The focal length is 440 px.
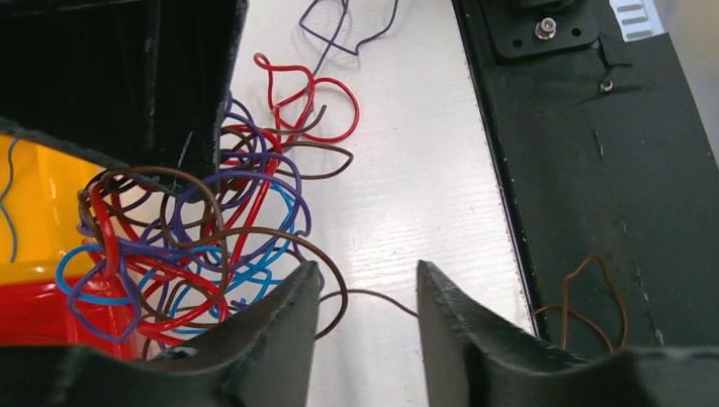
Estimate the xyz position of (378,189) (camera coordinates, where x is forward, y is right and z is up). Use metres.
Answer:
(0.282, 0.012, 0.009)

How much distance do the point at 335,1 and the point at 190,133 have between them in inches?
8.59

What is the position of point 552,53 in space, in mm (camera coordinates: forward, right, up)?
(291, 130, 102)

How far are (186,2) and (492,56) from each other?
9.21 inches

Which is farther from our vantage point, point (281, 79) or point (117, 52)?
point (281, 79)

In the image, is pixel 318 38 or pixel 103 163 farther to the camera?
pixel 318 38

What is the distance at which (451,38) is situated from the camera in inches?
11.91

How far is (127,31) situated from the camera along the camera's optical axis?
10.5 centimetres

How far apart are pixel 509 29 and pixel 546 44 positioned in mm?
27

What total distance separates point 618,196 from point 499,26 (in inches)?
5.40

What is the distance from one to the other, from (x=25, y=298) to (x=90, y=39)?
18.1 centimetres

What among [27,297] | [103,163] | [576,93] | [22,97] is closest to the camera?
[22,97]

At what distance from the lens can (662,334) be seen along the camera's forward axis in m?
0.25

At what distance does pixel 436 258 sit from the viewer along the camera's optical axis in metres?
0.27

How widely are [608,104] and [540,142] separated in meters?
0.05

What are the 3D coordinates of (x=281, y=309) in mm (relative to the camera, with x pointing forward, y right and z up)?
(98, -17, -24)

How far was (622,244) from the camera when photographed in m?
0.26

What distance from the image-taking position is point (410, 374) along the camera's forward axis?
10.01 inches

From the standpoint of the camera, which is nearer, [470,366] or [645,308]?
[470,366]

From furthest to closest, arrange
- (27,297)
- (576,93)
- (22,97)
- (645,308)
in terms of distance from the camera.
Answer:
(576,93) → (645,308) → (27,297) → (22,97)

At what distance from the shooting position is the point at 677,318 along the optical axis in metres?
0.25

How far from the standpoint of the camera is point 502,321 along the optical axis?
3.58 inches

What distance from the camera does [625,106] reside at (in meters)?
0.28
